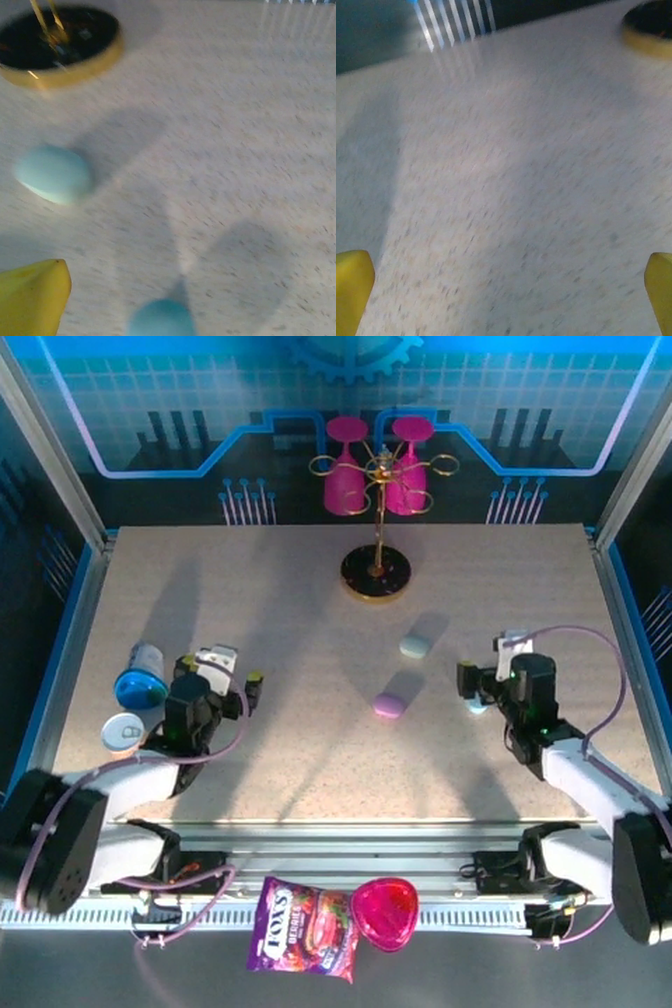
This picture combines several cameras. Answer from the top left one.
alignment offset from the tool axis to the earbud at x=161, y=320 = Left: 24 millimetres, down: 72 millimetres
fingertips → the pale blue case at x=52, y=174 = 167 millimetres
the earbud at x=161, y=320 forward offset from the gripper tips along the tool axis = 33 millimetres
